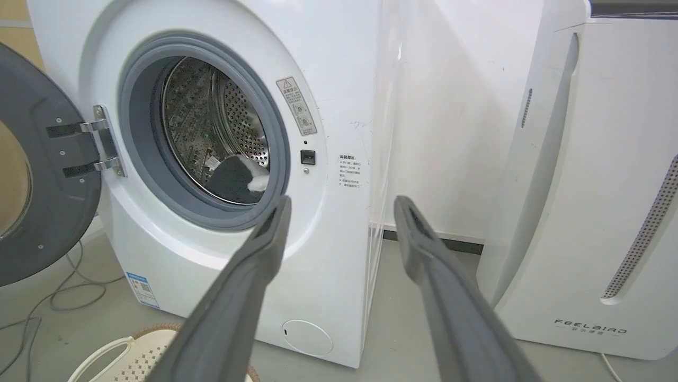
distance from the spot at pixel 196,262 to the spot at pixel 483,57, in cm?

~86.6cm

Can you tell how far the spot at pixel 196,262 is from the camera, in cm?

~54.0cm

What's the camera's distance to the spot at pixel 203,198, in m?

~0.577m

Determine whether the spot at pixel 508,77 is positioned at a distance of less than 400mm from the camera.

no

